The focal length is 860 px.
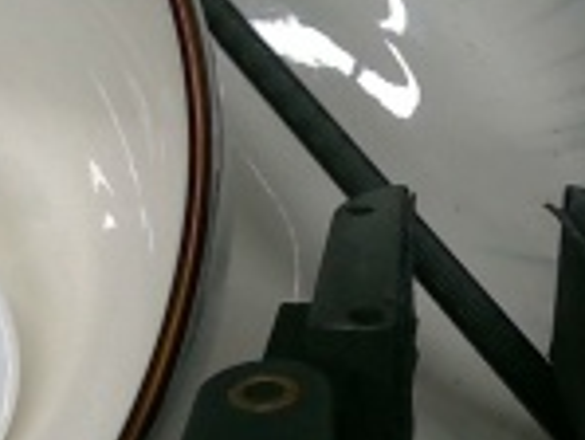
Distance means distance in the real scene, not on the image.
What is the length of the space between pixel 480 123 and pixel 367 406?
0.246 feet

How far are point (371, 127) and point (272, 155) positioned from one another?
0.66 inches

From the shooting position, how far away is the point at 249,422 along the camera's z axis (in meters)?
0.067

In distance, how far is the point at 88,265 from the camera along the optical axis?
12.8 centimetres

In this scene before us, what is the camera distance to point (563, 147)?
13.1cm

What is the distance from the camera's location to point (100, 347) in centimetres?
12.4

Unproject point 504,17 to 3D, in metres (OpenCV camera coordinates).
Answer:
(0.035, -0.033, 0.136)

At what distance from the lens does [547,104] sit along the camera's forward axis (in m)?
0.132

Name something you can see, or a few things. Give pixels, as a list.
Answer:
- dark chopstick (367,174)

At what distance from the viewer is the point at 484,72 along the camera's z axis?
13.7cm

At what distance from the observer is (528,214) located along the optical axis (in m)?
0.133

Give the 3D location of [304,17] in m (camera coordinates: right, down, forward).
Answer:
(0.003, -0.034, 0.147)

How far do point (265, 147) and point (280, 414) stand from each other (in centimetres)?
7.8

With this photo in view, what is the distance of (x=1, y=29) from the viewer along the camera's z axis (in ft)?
0.417
